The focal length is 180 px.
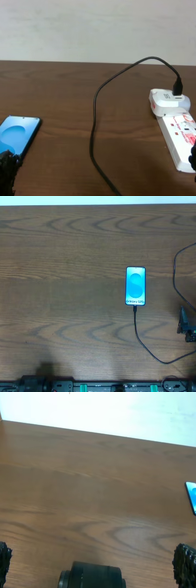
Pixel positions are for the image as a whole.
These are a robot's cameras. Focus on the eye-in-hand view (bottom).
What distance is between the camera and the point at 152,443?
2.788 ft

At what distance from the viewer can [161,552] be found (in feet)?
1.435

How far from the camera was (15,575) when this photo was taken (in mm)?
365

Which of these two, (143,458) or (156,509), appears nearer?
(156,509)

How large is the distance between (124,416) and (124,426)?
0.046m

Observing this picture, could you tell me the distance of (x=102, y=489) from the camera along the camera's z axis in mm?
579

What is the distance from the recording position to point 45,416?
0.842 m

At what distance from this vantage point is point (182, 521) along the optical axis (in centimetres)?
51.5

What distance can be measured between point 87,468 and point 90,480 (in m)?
0.065

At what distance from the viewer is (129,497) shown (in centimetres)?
56.6

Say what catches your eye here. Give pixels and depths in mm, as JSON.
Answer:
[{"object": "pale wall", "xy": [136, 414], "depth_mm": 791}]

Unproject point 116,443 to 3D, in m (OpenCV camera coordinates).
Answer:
(0.083, -0.214, 0.817)

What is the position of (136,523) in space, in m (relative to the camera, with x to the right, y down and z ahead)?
(0.106, 0.093, 0.495)

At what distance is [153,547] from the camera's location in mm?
447

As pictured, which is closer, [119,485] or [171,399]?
[119,485]

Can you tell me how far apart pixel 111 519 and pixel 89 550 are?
11.1 centimetres

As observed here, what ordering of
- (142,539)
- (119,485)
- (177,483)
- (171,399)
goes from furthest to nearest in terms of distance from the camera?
1. (171,399)
2. (177,483)
3. (119,485)
4. (142,539)

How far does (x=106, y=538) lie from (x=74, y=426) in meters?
0.614
